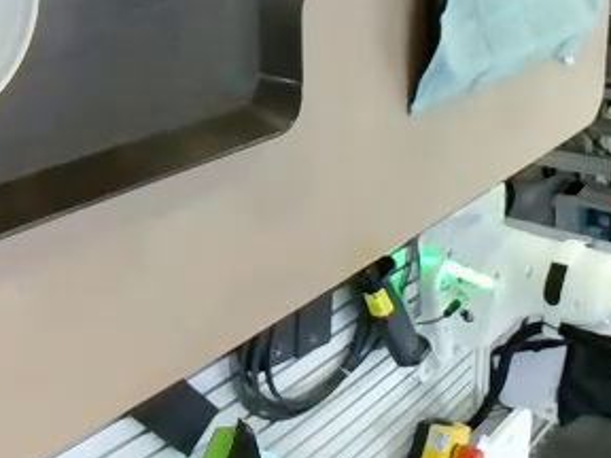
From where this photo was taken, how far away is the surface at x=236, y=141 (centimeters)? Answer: around 54.6 cm
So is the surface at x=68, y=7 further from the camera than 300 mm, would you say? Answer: yes
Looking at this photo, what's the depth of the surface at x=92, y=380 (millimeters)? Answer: around 530 mm
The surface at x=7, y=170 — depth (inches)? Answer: around 16.5 in
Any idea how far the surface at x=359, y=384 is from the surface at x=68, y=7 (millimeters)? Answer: around 754 mm
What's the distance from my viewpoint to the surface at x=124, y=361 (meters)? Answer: around 0.553 m
